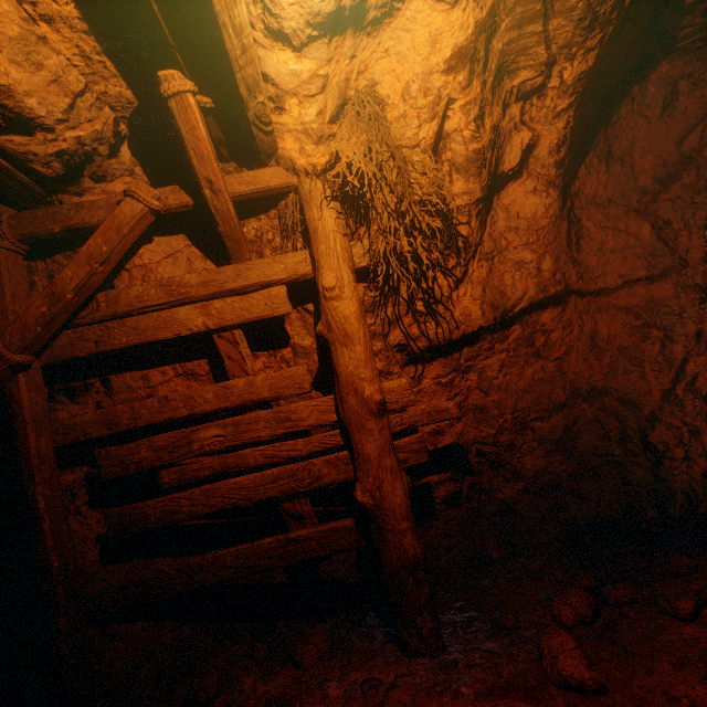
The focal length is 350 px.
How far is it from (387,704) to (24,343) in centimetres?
348

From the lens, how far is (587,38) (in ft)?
8.52

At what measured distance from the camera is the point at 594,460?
394cm

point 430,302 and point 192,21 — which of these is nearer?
point 192,21

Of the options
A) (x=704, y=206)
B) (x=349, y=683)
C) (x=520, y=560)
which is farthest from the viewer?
(x=704, y=206)

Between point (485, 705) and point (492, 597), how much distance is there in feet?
3.88

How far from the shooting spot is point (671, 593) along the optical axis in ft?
8.42

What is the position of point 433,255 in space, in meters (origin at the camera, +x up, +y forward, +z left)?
(0.91, 3.30, -0.75)

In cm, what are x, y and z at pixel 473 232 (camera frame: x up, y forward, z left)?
(112, 326, -111)

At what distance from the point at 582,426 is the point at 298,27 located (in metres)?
4.37

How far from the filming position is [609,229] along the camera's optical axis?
12.4 ft

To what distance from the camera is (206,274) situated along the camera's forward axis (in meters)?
3.05

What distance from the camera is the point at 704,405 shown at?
12.4ft

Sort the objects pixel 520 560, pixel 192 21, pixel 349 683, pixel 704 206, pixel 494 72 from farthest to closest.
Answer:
pixel 704 206 → pixel 520 560 → pixel 494 72 → pixel 349 683 → pixel 192 21

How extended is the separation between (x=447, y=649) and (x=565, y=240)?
12.6 feet

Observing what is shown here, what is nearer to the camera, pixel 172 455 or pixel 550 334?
pixel 172 455

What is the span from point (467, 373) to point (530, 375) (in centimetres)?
66

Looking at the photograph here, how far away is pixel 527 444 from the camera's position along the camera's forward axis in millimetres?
3703

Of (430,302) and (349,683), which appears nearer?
(349,683)

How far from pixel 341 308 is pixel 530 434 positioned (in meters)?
2.46

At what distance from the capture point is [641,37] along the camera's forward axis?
3146 millimetres

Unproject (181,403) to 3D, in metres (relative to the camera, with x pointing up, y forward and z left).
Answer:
(-0.42, 2.93, 1.42)

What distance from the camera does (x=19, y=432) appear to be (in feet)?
8.78
